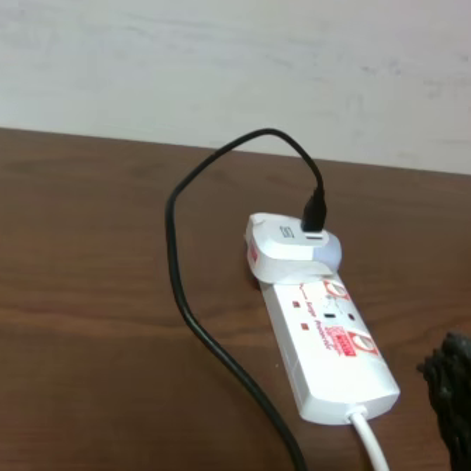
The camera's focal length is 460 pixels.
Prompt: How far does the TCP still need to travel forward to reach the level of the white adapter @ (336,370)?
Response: ~14.3 centimetres

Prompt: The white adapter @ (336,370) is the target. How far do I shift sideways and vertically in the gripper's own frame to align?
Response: right by 8.7 centimetres; down by 13.1 centimetres

